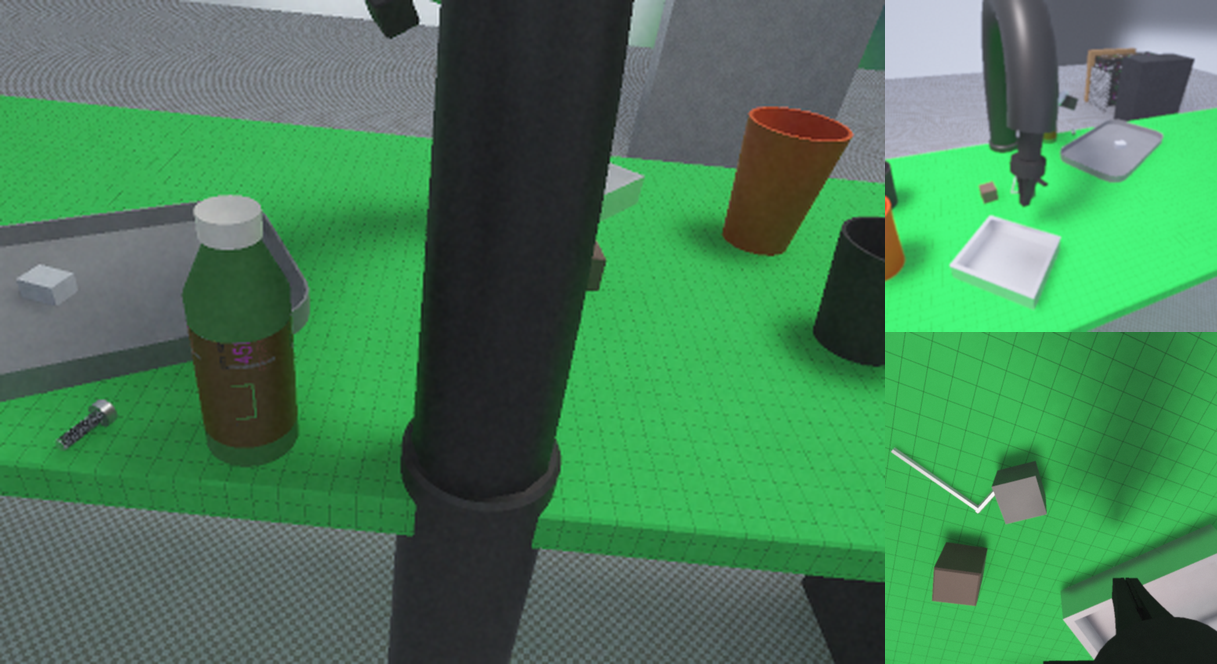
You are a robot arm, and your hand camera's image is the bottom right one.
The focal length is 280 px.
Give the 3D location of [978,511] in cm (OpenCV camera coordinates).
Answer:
(-5.2, 1.0, 20.5)

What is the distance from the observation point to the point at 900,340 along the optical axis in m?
0.160

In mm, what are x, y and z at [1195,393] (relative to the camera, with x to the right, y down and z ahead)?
(92, -67, 179)

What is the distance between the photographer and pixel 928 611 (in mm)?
252

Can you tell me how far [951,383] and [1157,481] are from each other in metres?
0.152

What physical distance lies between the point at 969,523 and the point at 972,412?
82 millimetres

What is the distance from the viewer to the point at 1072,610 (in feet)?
0.733

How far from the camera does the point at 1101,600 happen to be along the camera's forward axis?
21.7 cm

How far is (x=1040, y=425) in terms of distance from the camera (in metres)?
0.184

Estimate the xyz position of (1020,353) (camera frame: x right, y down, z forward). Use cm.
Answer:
(-1.8, -8.3, 16.5)

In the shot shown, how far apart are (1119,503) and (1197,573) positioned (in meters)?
0.102

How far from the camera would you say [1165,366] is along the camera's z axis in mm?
171

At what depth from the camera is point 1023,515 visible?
0.594 ft

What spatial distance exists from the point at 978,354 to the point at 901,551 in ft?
0.509

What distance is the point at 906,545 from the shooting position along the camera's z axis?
220 mm

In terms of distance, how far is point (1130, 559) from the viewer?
0.236 m
